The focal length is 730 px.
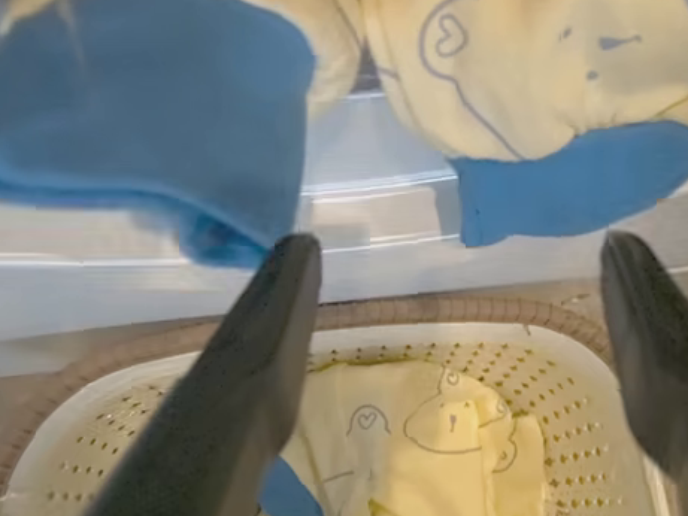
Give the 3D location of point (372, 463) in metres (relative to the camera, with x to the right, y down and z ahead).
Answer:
(0.014, 0.093, 0.353)

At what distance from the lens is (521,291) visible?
1.155 feet

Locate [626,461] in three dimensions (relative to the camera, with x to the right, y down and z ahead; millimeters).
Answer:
(130, 95, 338)

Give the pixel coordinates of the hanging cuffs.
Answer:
[576, 179]

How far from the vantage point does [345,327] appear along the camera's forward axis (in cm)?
34.6

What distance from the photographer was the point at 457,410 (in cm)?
38.7

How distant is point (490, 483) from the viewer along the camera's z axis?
41.3 cm

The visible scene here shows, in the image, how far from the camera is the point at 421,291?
13.66 inches

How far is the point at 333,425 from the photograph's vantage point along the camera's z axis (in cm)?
36.4

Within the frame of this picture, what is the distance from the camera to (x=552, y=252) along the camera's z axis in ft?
1.027

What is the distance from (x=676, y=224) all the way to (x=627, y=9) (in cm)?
18.4

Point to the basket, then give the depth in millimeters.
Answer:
[615,460], 349 millimeters

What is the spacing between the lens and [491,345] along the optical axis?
1.221 ft
